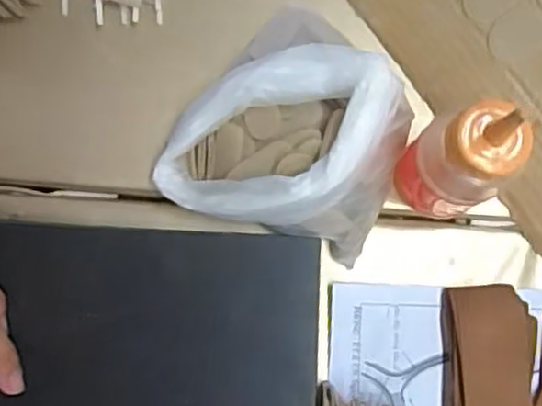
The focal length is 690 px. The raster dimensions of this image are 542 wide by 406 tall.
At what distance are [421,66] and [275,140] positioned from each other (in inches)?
4.14

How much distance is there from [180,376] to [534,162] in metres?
0.238

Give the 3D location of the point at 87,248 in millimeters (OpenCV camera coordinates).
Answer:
(-102, 25, 394)

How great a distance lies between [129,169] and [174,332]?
10.2cm

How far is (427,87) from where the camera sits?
0.414 m

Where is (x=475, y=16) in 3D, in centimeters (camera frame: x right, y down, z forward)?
(12.0, -10.9, 39.7)

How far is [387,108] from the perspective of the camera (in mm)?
369

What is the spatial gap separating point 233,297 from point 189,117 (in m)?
0.105

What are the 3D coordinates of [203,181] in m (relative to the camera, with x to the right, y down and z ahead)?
(-0.038, -0.012, 0.395)

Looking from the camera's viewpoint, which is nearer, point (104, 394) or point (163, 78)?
point (104, 394)

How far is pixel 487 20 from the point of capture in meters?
0.394

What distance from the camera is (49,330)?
1.264 feet

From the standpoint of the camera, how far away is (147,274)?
1.296 feet

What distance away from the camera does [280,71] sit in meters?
0.375

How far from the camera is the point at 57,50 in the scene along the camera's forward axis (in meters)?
0.428

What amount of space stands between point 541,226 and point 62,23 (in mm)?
315

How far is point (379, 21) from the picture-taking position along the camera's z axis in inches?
16.60

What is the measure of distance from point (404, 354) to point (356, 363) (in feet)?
0.093

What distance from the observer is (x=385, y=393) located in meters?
0.399
